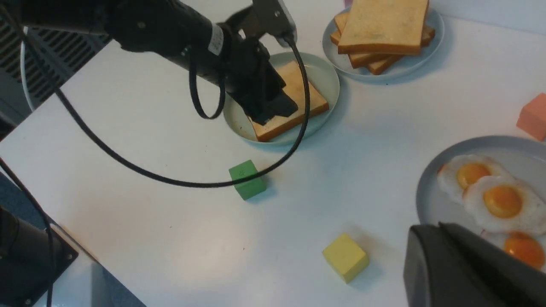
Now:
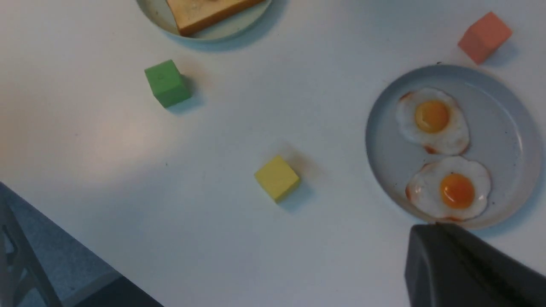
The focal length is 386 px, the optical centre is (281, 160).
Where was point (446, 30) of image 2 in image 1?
[501, 113]
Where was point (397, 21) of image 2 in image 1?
[450, 111]
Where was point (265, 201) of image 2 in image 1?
[335, 281]
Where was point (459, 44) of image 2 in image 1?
[517, 125]
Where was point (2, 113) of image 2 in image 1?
[117, 212]
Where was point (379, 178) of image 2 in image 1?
hidden
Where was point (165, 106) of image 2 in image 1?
[244, 198]
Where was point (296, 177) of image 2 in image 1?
[363, 253]
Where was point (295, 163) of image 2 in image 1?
[363, 244]
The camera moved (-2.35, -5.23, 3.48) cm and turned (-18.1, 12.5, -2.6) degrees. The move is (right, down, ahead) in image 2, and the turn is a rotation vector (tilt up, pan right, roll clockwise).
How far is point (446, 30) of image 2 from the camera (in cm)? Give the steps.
Match in image 1: (501, 113)
Lens distortion: small
Without the rotation = (501, 113) rotated by (18.1, -12.5, 2.6) degrees = (418, -1)
Disparity in y = -1 - 30 = -31 px
Pixels from centre = -1 - 160 = -161 px
Depth = (focal length · move down - pixels from centre · move ahead) / disparity = (386 · (-5.23) - (-161) · 3.48) / (-31) = (-2018.78 - (-560.28)) / (-31) = -1458.5 / (-31) = 47.0 cm
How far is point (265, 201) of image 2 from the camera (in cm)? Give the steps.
Match in image 1: (335, 281)
Lens distortion: small
Without the rotation = (335, 281) rotated by (18.1, -12.5, 2.6) degrees = (247, 155)
Disparity in y = 155 - 201 = -46 px
Pixels from centre = 155 - 160 = -5 px
Depth = (focal length · move down - pixels from centre · move ahead) / disparity = (386 · (-5.23) - (-5) · 3.48) / (-46) = (-2018.78 - (-17.4)) / (-46) = -2001.38 / (-46) = 43.5 cm
